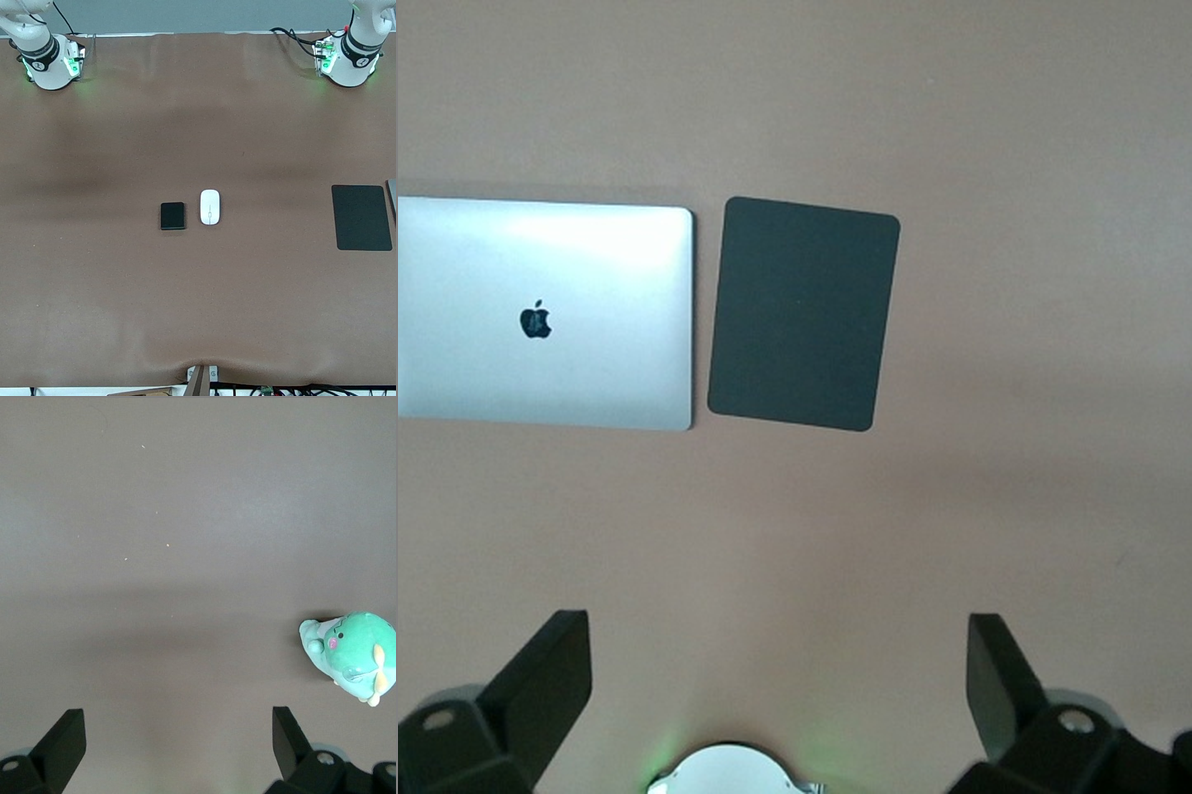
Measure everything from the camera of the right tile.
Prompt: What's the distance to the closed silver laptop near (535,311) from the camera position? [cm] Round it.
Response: around 62 cm

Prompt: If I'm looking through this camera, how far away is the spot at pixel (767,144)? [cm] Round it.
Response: around 59 cm

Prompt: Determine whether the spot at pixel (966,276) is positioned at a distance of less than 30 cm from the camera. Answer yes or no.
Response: no

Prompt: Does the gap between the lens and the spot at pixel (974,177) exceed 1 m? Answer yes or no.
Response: no

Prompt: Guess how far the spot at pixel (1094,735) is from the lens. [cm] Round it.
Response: around 10 cm

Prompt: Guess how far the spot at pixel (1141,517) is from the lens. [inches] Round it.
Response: around 25 in

